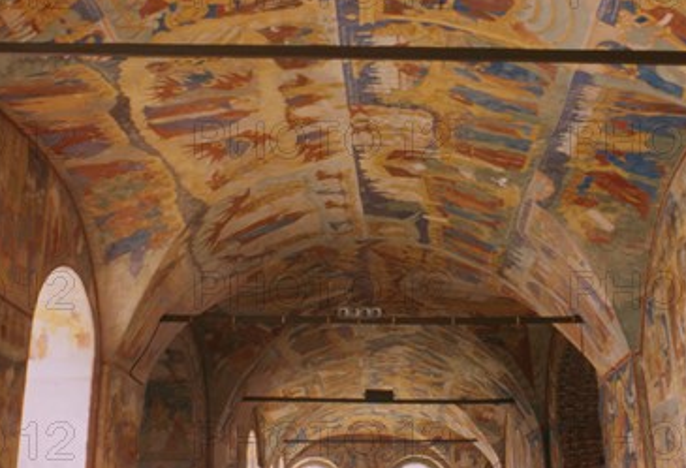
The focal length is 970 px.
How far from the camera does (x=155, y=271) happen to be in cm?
1391

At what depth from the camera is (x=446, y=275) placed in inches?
736

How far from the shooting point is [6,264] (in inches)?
413

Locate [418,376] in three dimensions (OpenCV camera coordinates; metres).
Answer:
(2.17, 4.10, 27.85)

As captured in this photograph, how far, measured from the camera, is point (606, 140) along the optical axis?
36.4 feet

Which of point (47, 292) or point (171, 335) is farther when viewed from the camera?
point (171, 335)

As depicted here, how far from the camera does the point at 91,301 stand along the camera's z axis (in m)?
13.3

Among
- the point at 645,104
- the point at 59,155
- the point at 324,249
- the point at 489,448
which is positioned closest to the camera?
the point at 645,104

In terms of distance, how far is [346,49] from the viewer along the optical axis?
7552mm

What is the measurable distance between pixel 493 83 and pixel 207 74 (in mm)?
3155

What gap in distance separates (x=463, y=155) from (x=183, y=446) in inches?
484

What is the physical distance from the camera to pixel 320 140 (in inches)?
512

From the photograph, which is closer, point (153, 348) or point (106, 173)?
point (106, 173)

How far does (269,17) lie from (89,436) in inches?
261

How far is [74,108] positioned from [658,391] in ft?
26.9

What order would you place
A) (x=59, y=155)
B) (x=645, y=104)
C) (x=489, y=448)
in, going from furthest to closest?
1. (x=489, y=448)
2. (x=59, y=155)
3. (x=645, y=104)

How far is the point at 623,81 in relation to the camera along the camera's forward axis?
31.3 ft

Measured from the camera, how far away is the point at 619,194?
40.0 ft

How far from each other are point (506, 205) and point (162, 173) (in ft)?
16.2

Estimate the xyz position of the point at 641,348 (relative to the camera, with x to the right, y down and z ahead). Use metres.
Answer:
(4.15, 1.59, 13.34)

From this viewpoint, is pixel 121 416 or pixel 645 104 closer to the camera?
pixel 645 104

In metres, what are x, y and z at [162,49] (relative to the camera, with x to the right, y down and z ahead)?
(-1.42, -1.45, 7.60)

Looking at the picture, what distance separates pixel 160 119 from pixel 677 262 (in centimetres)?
649
